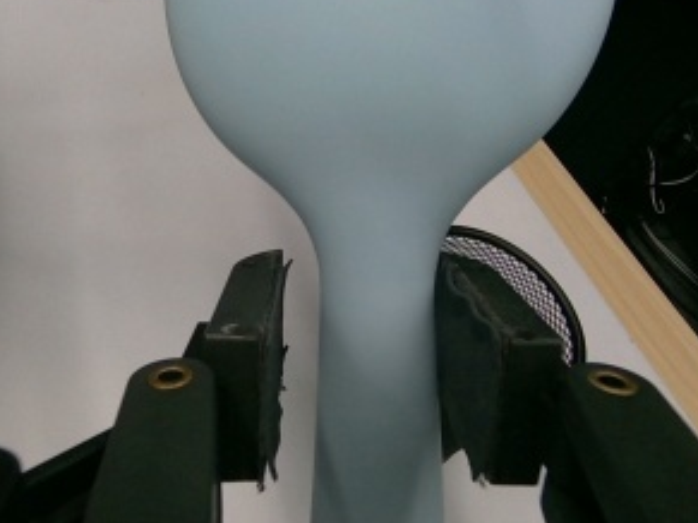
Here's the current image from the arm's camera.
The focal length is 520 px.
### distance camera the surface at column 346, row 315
Approx. 9.3 centimeters

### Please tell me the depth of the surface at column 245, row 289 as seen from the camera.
Approx. 8.8 centimeters

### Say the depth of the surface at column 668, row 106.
Approx. 127.6 centimeters

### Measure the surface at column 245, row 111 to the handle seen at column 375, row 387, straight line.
Approx. 5.2 centimeters

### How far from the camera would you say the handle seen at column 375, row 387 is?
Approx. 9.2 centimeters

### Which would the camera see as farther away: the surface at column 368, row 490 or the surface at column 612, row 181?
The surface at column 612, row 181

